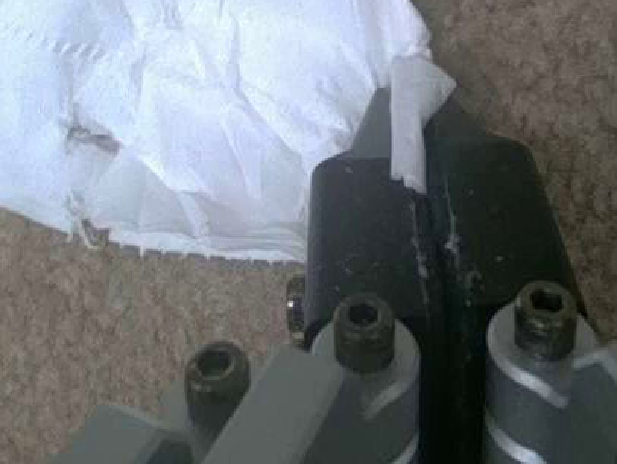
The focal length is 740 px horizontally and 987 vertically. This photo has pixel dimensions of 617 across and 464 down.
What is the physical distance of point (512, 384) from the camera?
92mm

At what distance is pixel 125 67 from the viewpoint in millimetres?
169

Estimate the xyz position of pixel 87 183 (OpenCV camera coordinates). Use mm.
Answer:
(-51, -9, 174)

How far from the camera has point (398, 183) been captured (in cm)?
12.1

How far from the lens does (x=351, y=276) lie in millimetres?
106

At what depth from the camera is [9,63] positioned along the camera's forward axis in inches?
6.92

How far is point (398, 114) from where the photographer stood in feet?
0.43

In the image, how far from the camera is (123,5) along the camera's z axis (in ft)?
0.55

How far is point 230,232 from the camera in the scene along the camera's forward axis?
0.16 meters

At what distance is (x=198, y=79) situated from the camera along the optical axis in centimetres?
16.3

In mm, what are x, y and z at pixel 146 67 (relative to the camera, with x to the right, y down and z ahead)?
(-36, -28, 167)

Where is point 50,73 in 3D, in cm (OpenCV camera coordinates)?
(-6.0, -2.8, 17.4)
